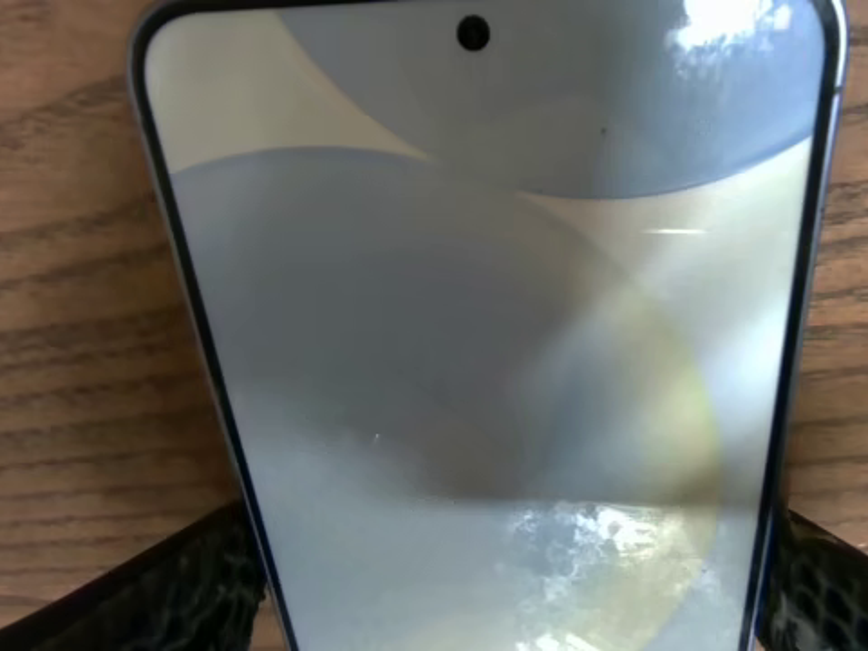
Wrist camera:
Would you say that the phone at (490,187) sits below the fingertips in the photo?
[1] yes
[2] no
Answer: [2]
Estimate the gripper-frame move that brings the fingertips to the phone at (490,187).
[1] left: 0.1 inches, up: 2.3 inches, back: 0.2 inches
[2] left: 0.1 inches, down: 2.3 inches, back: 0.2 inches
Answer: [1]
